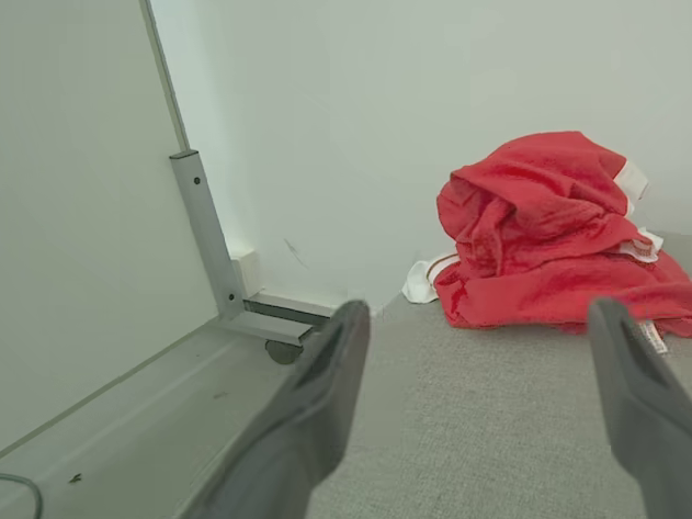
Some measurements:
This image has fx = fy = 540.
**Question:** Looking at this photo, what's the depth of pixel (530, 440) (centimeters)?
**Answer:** 28 centimeters

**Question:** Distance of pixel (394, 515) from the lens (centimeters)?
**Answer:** 26 centimeters

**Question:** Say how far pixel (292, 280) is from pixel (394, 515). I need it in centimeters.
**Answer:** 85 centimeters

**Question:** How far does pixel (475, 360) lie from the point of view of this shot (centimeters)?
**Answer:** 36 centimeters

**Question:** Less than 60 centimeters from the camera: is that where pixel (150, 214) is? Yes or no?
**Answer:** no

